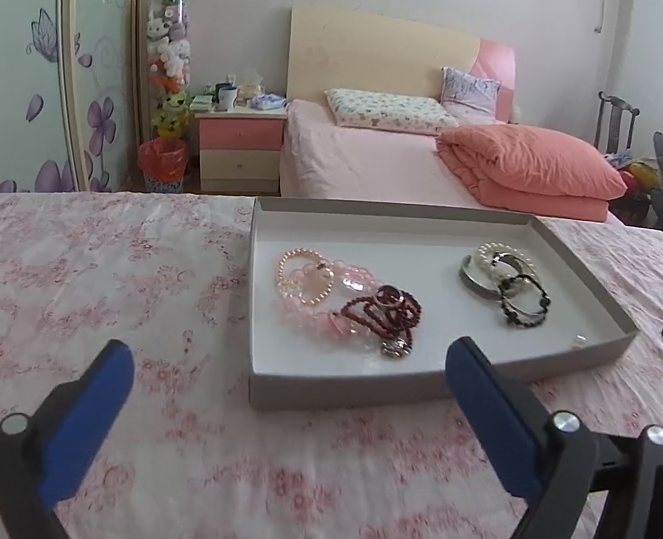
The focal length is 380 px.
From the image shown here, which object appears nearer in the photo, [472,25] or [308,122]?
[308,122]

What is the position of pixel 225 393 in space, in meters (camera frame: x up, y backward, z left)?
(-0.075, -0.215, 0.062)

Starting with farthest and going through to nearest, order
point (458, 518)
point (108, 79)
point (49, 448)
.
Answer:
point (108, 79), point (458, 518), point (49, 448)

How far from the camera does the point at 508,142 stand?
1.198m

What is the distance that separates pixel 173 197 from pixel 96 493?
32.8 centimetres

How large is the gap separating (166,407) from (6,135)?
3.624 feet

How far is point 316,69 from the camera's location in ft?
6.281

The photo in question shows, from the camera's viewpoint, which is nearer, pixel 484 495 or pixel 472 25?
pixel 484 495

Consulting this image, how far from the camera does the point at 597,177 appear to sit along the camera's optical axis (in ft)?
3.852

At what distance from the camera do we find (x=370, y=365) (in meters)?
0.249

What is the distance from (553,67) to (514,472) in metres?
3.023

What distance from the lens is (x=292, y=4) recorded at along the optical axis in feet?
5.680

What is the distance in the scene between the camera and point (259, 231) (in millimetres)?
357

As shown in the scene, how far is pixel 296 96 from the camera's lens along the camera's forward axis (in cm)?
198.1

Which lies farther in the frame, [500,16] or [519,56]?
[519,56]

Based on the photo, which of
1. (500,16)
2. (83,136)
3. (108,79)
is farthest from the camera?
(500,16)

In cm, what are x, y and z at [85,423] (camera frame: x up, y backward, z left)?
(-3.8, -7.0, 5.6)

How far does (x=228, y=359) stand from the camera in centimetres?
23.7

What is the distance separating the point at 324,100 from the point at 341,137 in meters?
0.587

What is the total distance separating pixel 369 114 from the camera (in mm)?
1697

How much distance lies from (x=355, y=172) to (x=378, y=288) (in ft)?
3.549

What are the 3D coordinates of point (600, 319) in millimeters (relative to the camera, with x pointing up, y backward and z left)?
(-54, -302, -263)

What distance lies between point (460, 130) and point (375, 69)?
860 mm
